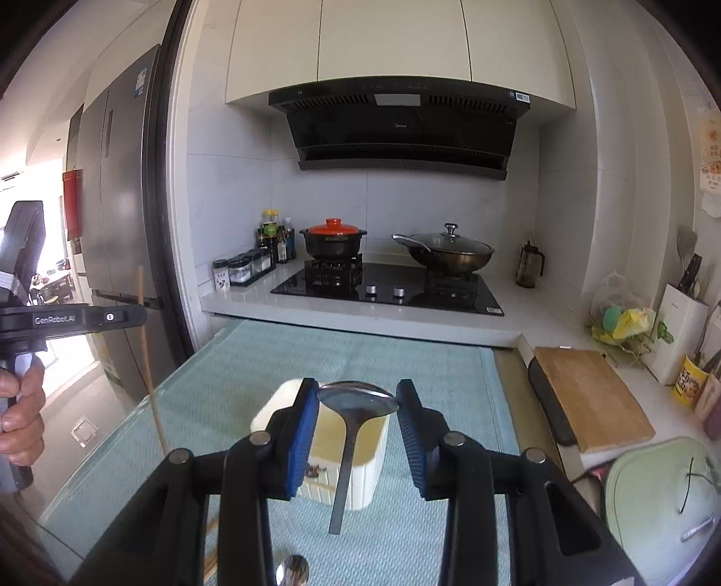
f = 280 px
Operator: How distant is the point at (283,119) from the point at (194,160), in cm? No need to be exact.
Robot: Somewhere around 59 cm.
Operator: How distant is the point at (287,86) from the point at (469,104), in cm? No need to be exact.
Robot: Somewhere around 61 cm.
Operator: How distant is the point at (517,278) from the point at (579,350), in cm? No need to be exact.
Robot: Somewhere around 59 cm.
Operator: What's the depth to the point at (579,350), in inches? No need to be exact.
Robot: 20 in, roughly.
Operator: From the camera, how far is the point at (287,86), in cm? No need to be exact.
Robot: Approximately 68 cm.
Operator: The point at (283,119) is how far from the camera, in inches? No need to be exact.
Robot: 42 in, roughly.
